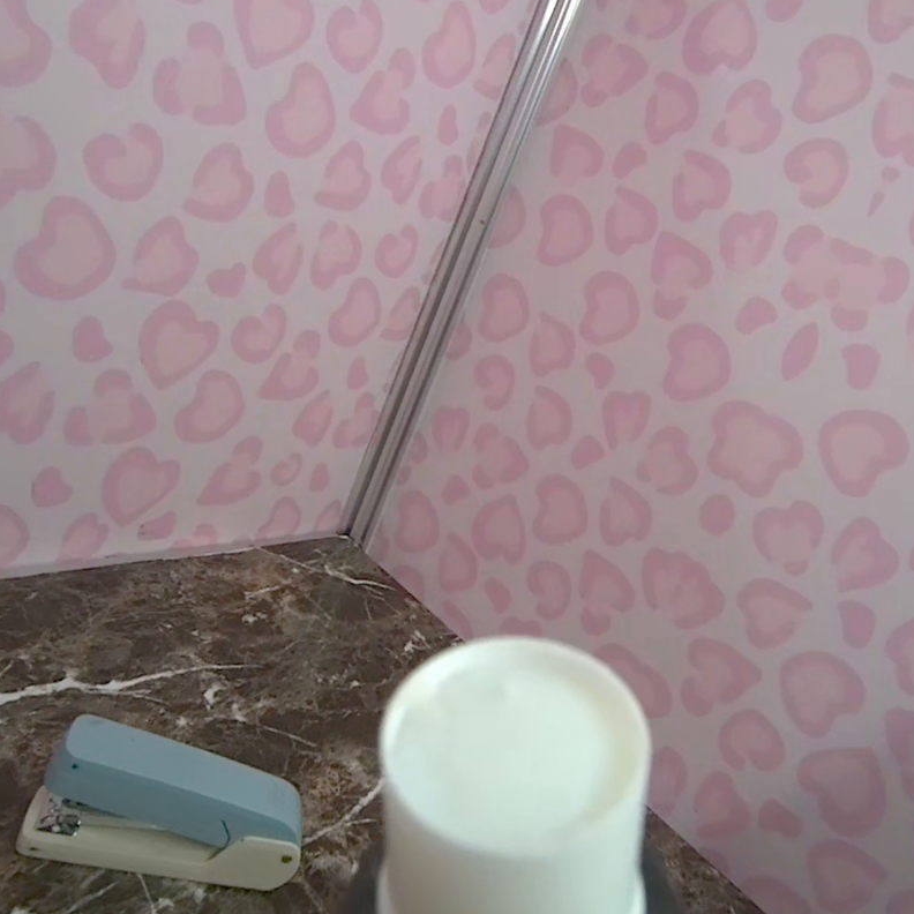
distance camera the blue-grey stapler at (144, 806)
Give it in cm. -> ~42.9 cm
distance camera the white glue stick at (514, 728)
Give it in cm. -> ~6.6 cm
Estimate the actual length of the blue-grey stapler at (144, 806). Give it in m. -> ~0.139 m
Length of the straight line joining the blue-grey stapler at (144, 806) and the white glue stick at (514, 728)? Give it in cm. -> ~44.6 cm
